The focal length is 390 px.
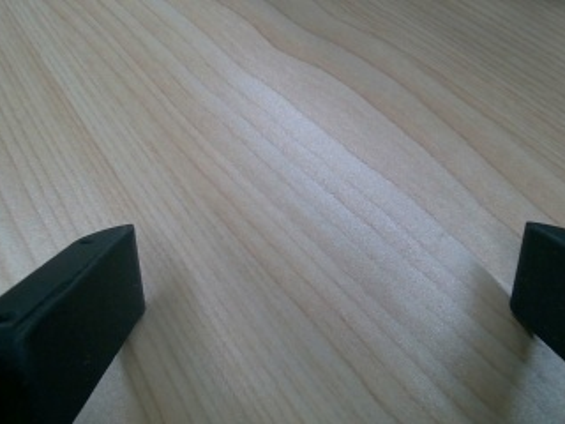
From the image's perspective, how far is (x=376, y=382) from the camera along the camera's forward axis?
0.079 m

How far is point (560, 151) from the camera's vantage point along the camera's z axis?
105 mm

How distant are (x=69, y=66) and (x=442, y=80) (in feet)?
0.375

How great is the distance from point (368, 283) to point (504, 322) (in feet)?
0.102

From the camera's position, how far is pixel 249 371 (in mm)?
80

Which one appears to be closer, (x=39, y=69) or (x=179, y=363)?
(x=179, y=363)

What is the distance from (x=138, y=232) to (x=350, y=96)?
0.070 m

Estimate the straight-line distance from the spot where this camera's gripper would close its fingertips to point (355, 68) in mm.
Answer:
53

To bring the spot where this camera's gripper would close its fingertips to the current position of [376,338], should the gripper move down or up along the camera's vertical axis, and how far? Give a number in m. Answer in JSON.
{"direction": "down", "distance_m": 0.021}

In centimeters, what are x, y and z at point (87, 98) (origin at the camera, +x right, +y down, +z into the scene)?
(-5.7, -3.3, 11.2)

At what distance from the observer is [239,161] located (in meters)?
0.103

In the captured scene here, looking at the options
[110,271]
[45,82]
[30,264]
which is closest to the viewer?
[110,271]

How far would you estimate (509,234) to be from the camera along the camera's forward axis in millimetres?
94

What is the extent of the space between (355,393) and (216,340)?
0.031 meters

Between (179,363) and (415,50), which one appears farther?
(415,50)

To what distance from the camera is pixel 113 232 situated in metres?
0.072

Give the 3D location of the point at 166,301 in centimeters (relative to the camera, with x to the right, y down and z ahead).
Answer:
(-2.6, 2.0, 8.6)

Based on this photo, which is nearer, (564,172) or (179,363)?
(179,363)

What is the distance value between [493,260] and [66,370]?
3.53 inches

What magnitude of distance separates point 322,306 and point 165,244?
40 mm

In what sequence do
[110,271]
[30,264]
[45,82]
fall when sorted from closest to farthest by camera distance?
[110,271] → [30,264] → [45,82]

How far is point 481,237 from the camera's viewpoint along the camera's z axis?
9.3 centimetres

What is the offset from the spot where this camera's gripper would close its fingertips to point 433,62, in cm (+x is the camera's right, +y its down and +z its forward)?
(3.6, -5.4, 0.7)

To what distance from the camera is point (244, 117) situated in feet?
0.358

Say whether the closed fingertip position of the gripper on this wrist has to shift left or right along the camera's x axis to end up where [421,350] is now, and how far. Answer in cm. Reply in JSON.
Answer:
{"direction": "right", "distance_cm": 1.8}

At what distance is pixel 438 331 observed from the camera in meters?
0.083

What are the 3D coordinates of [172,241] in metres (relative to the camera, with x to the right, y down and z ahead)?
(-0.026, 0.007, 0.093)
